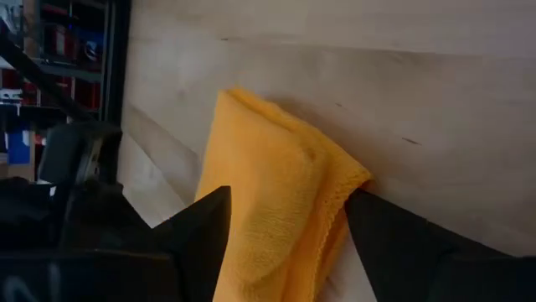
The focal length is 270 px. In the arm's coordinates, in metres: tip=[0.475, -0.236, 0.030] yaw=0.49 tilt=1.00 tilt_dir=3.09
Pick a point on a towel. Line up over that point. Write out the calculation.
Towel: at (272, 201)
Where the gripper would land: (296, 200)
Gap right in the image ≈ -0.012 m
Gap up in the image ≈ -0.001 m
Image right, in the arm's axes = (cos(yaw), sin(yaw)) = (cos(0.49), sin(0.49)) = (0.882, 0.471)
Image up, in the arm's axes = (-sin(yaw), cos(yaw)) = (-0.471, 0.882)
Move = gap right × image right + gap up × image up = -0.012 × (0.882, 0.471) + (-0.001) × (-0.471, 0.882) = (-0.010, -0.007) m
New position = tip + move = (0.475, -0.236) + (-0.010, -0.007) = (0.465, -0.243) m
Distance to move = √((-0.010)² + (-0.007)²) = 0.012 m
Already lined up (within 0.02 m)? 0.012 < 0.02, so yes
